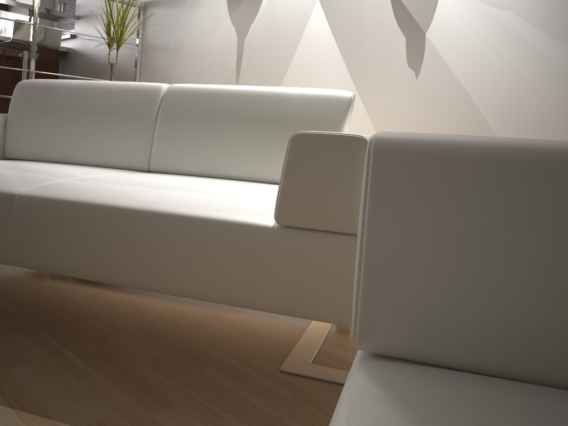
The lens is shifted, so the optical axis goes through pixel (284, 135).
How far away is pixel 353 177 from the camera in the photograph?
0.97 m

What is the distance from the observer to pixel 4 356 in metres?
1.15

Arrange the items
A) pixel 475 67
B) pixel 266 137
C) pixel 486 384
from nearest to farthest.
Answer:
pixel 486 384
pixel 266 137
pixel 475 67

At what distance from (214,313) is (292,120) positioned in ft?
2.21

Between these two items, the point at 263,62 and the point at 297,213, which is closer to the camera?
the point at 297,213

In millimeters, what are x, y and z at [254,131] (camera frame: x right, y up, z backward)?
(-104, 14, -1706)

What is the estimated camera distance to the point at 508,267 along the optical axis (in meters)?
0.40

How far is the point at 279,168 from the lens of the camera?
165cm

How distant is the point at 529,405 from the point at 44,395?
1.00 metres

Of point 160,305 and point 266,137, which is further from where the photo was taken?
point 266,137

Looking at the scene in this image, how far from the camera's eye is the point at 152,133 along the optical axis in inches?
72.1

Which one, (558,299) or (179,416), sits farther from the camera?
(179,416)

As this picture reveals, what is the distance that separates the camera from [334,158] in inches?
38.8

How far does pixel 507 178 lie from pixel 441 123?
5.68 feet

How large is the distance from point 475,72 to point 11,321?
1838 mm

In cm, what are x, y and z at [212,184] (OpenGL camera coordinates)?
(-21, -15, -146)

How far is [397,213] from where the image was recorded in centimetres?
43

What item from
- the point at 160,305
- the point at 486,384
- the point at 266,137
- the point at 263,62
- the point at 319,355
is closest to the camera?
the point at 486,384

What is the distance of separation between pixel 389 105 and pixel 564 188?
1.88 m

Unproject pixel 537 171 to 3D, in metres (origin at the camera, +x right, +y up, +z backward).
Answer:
(0.21, -0.03, -0.41)

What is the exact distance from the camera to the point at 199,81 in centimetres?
320

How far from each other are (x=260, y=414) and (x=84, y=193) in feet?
2.19

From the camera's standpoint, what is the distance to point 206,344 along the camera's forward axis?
1286 mm
